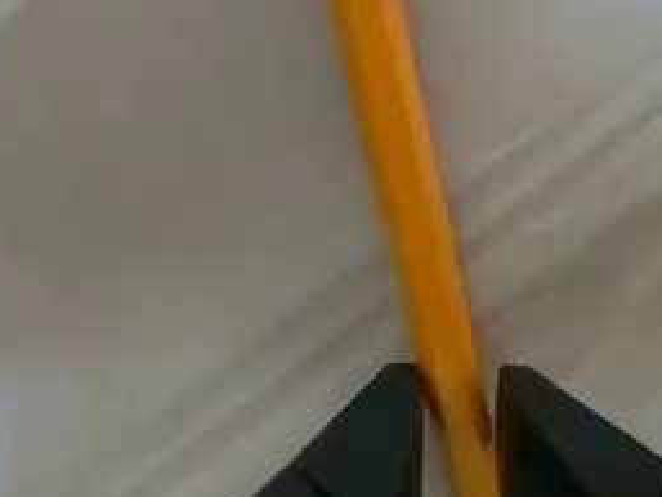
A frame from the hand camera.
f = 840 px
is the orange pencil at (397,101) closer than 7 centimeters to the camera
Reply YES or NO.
NO
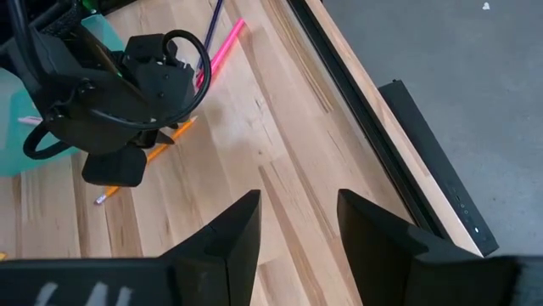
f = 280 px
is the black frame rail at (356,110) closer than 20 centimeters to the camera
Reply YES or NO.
NO
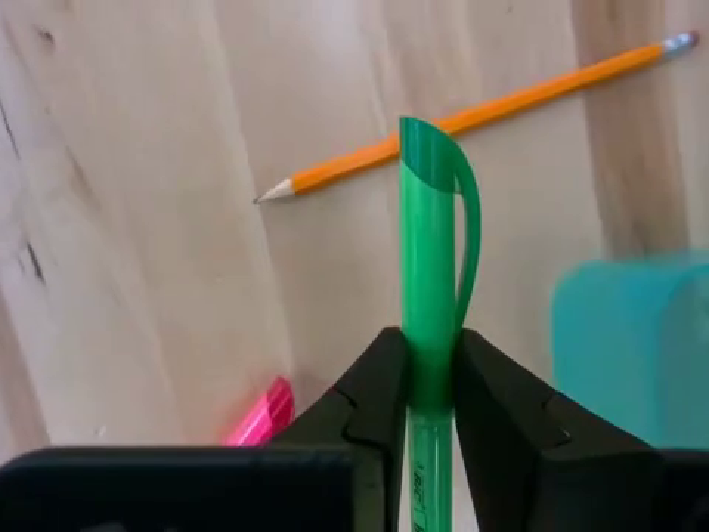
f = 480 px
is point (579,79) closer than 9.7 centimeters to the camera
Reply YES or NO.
NO
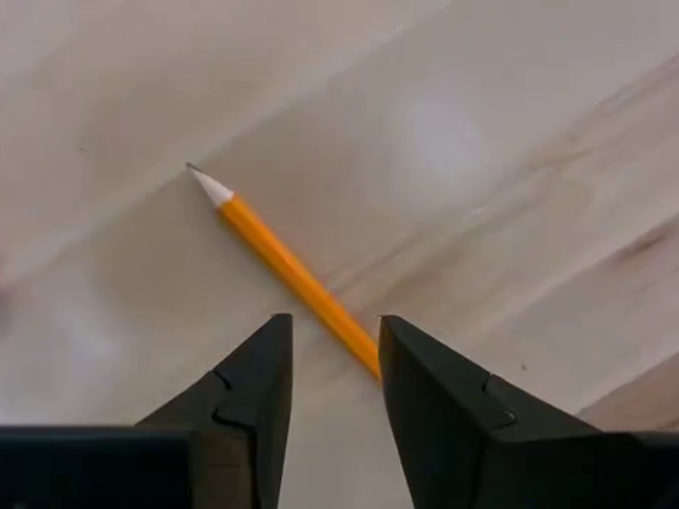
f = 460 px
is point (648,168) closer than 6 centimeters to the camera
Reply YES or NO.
NO
